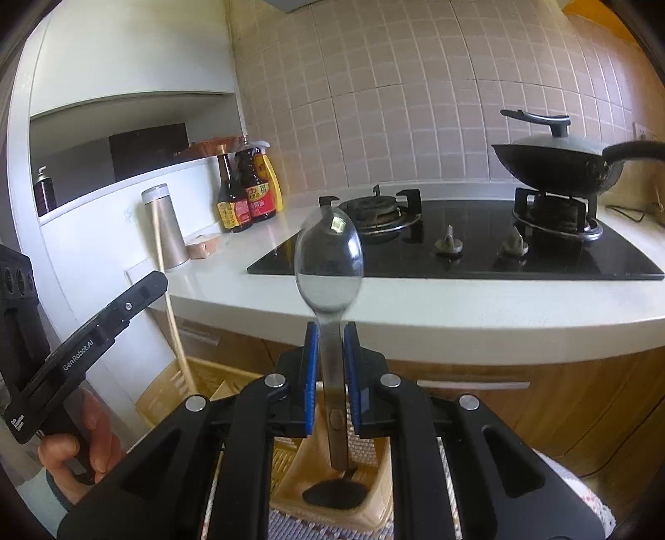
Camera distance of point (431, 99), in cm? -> 56.8 centimeters
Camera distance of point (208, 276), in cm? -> 44.0 centimeters
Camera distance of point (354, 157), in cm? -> 74.2 centimeters
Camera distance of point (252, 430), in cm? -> 5.5 centimeters
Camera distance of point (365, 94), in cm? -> 63.1 centimeters
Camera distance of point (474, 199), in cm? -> 61.2 centimeters
